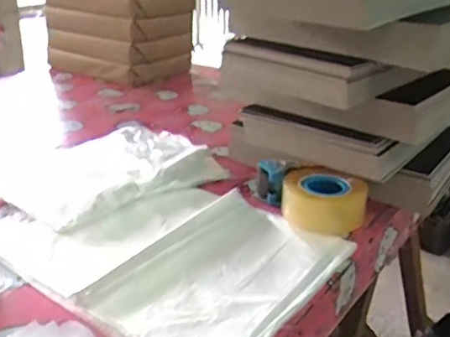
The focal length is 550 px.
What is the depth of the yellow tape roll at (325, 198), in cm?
84.4
